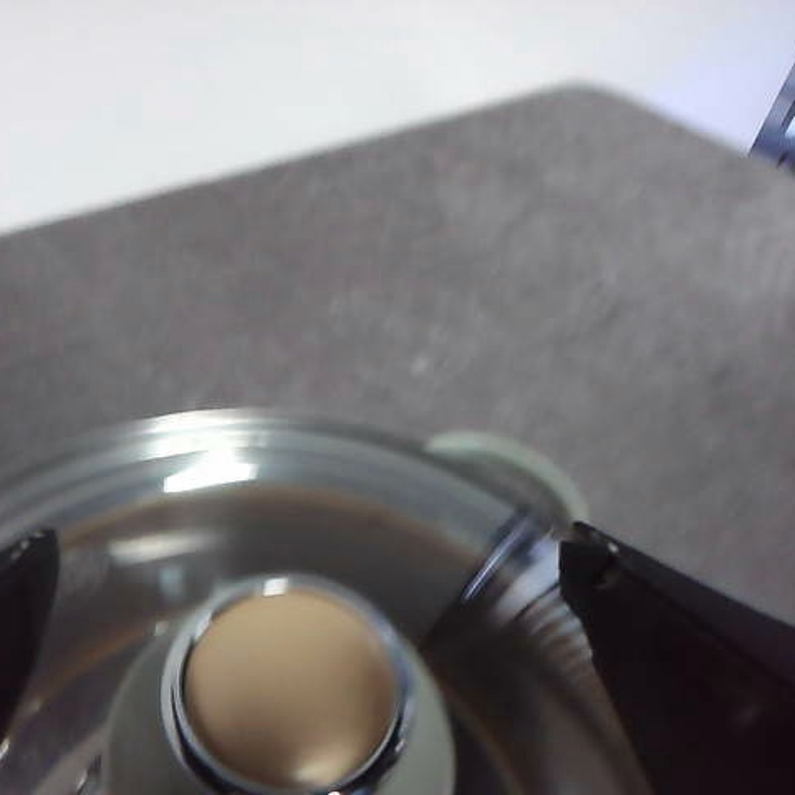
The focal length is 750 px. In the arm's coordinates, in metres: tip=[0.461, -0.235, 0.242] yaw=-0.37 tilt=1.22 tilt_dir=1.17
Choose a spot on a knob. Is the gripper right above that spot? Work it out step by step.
Knob: pixel (287, 689)
Going straight down, the gripper lands at: (302, 645)
Gap right in the image ~ -0.003 m
Gap up in the image ~ -0.010 m
Image right, in the arm's axes = (cos(yaw), sin(yaw)) = (cos(-0.37), sin(-0.37)) = (0.932, -0.362)
Image up, in the arm's axes = (-sin(yaw), cos(yaw)) = (0.362, 0.932)
Move = gap right * image right + gap up * image up = -0.003 * (0.932, -0.362) + (-0.010) * (0.362, 0.932) = (-0.006, -0.008) m
New position = tip + move = (0.461, -0.235) + (-0.006, -0.008) = (0.455, -0.243) m
Distance to move = sqrt((-0.006)**2 + (-0.008)**2) = 0.010 m
Lined up (within 0.02 m)? 0.010 < 0.02, so yes
